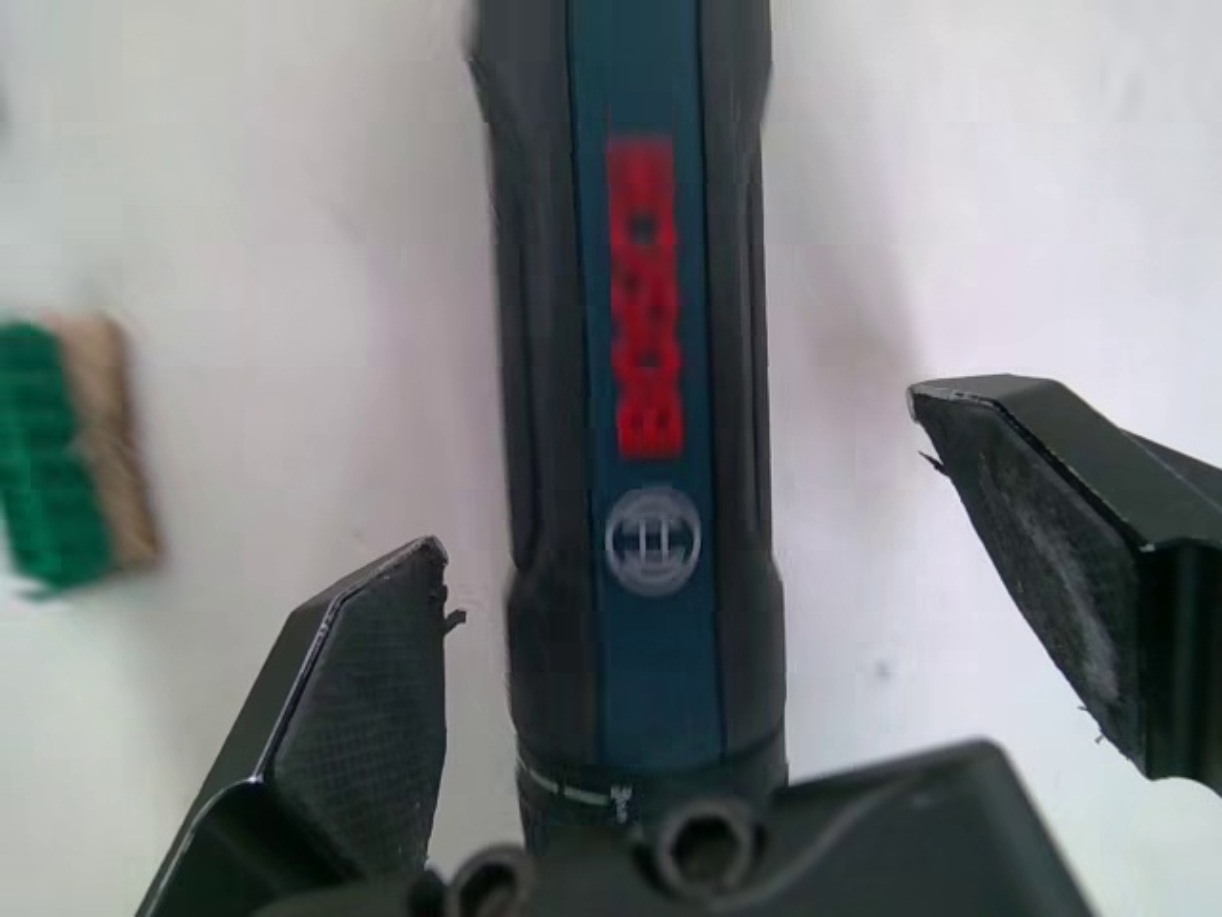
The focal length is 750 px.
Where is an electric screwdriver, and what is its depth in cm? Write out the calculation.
Position in the image: (640, 365)
Endpoints: (505, 424), (768, 418)
Apparent span = sqrt((768 - 505)^2 + (424 - 418)^2) = 263 px
Physical span: about 3.1 cm
Distance from the camera = focal length * physical span / apparent span = 750 * 3.1 / 263 = 8.8 cm
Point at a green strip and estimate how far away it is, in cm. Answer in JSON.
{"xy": [67, 480], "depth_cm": 12.3}
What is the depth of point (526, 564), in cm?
9.0
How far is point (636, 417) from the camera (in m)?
0.08
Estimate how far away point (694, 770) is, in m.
0.09
